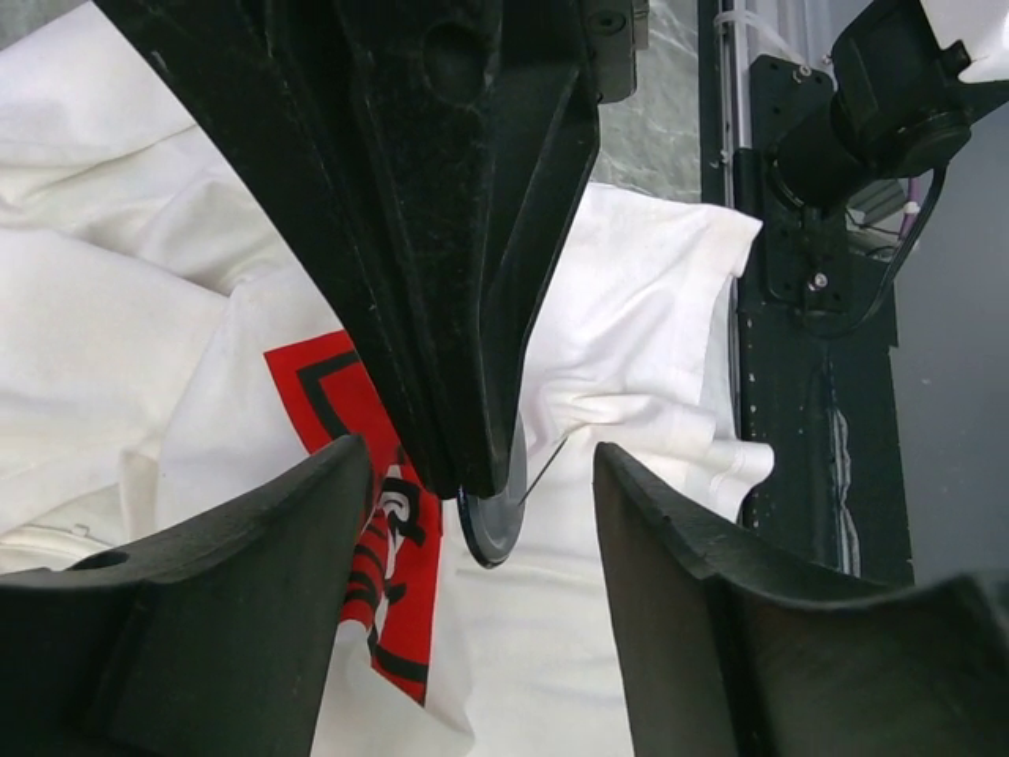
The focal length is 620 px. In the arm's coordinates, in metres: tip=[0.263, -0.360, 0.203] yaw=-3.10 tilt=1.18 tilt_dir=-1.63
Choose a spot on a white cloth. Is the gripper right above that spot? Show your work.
White cloth: at (152, 284)
Where the gripper would land: (477, 455)
Error right in the picture ≈ -0.127 m
Error up in the picture ≈ 0.097 m
Picture right, in the arm's axes = (cos(yaw), sin(yaw)) = (cos(-3.10), sin(-3.10)) = (-0.999, -0.042)
Picture up, in the arm's axes = (-sin(yaw), cos(yaw)) = (0.042, -0.999)
Move = error right · picture right + error up · picture up = -0.127 · (-0.999, -0.042) + 0.097 · (0.042, -0.999) = (0.131, -0.092) m
Goal = tip + move = (0.263, -0.360) + (0.131, -0.092) = (0.394, -0.452) m
Distance to move = √(0.131² + (-0.092)²) = 0.160 m
Lined up (within 0.02 m)? 0.160 ≥ 0.02, so no
